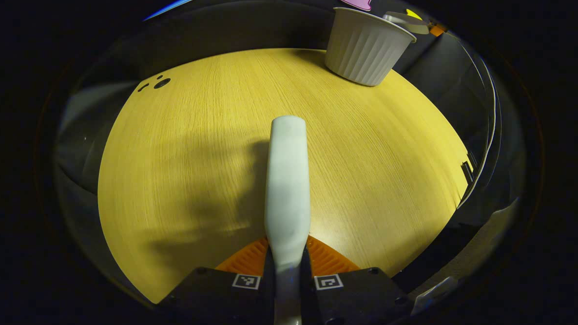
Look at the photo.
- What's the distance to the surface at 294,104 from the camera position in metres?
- ~0.230m.
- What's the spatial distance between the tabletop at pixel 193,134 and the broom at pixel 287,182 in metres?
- ~0.163m.
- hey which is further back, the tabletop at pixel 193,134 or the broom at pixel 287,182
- The tabletop.
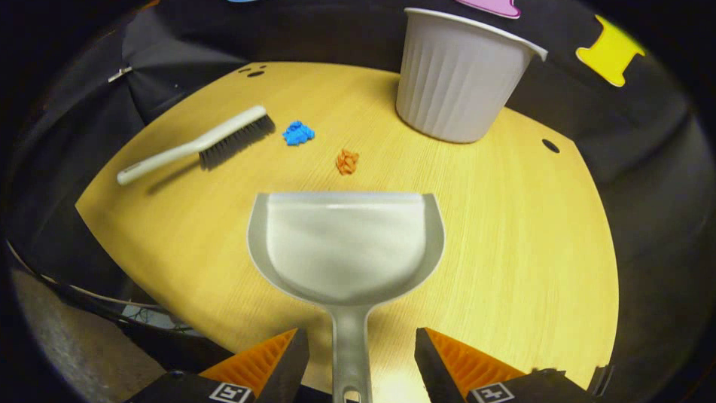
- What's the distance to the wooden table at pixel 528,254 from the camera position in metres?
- ~0.252m.
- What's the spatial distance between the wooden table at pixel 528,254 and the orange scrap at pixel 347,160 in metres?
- ~0.281m.
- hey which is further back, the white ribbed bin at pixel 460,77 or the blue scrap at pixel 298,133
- The blue scrap.
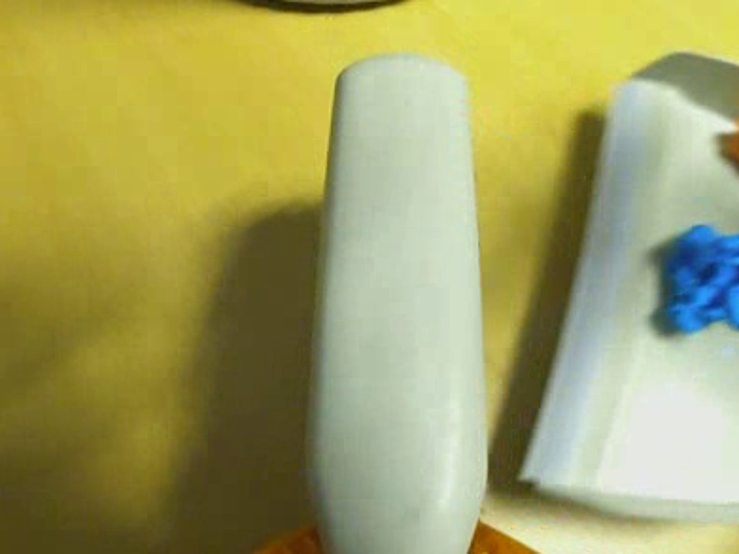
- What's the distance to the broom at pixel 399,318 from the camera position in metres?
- ~0.114m.
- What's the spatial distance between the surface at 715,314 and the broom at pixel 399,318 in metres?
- ~0.137m.
